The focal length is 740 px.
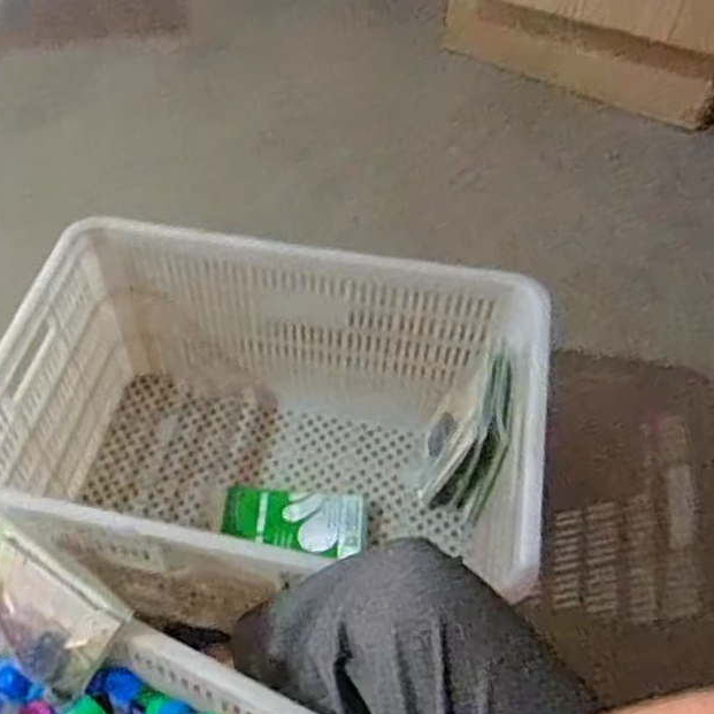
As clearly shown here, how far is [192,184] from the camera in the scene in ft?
4.785

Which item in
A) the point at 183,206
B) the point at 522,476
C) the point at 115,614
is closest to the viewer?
the point at 115,614

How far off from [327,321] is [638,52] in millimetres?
1014

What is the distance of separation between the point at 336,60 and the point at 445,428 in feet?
3.559

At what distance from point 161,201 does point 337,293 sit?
0.608 meters

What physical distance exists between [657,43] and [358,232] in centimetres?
67.0

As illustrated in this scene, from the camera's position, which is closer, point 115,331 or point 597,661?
point 597,661

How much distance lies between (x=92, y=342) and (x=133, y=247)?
6.23 inches

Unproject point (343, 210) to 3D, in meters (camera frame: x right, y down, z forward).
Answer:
(-0.033, -0.294, 1.551)

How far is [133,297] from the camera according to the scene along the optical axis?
3.446 feet

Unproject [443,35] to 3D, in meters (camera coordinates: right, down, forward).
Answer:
(0.188, -0.727, 1.794)

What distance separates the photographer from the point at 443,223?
5.254ft

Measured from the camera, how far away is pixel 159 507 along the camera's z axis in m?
1.043

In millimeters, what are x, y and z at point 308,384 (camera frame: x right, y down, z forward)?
(-76, 44, 1140)

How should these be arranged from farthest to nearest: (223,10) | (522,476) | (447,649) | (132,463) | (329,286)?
1. (223,10)
2. (132,463)
3. (329,286)
4. (522,476)
5. (447,649)

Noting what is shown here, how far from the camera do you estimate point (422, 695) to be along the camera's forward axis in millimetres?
484

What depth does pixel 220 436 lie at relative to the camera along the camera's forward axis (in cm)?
112.9

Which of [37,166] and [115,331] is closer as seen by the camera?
[115,331]

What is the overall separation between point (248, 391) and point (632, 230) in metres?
0.799

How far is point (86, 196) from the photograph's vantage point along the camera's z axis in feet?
4.785

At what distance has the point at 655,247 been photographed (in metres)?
1.467

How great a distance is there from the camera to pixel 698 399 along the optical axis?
3.858ft

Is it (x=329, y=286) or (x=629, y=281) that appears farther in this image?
(x=629, y=281)
